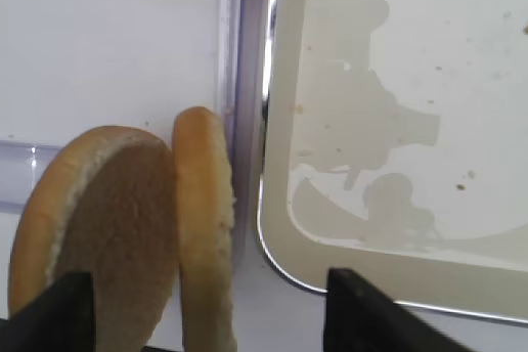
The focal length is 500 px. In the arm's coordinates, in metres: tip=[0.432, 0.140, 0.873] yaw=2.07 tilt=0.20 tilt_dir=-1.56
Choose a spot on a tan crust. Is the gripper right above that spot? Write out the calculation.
Tan crust: at (206, 199)
Going straight down, the gripper lands at: (217, 284)
Error right in the image: about -0.005 m
Error up in the image: about 0.021 m
Image right, in the arm's axes = (cos(yaw), sin(yaw)) = (cos(2.07), sin(2.07)) = (-0.479, 0.878)
Image up, in the arm's axes = (-sin(yaw), cos(yaw)) = (-0.878, -0.479)
Move = error right * image right + error up * image up = -0.005 * (-0.479, 0.878) + 0.021 * (-0.878, -0.479) = (-0.016, -0.014) m
Goal = tip + move = (0.432, 0.140) + (-0.016, -0.014) = (0.416, 0.126) m
Length of the move = sqrt((-0.016)^2 + (-0.014)^2) = 0.021 m
Lined up (within 0.02 m)? 0.021 >= 0.02, so no
